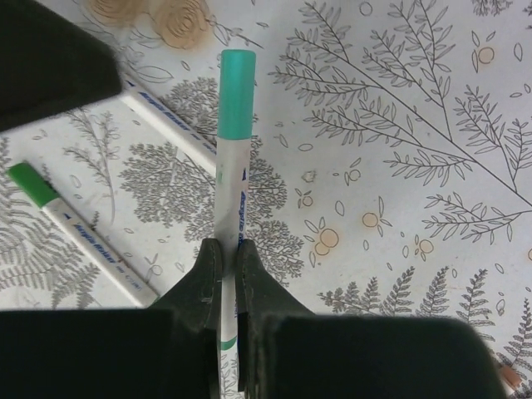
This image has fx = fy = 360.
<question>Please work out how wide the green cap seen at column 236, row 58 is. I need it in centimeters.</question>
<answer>1.2 centimeters</answer>
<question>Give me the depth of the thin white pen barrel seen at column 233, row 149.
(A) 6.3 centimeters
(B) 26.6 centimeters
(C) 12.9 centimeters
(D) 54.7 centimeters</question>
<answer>(C) 12.9 centimeters</answer>
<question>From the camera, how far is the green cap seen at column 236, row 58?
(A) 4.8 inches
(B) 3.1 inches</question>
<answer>(A) 4.8 inches</answer>
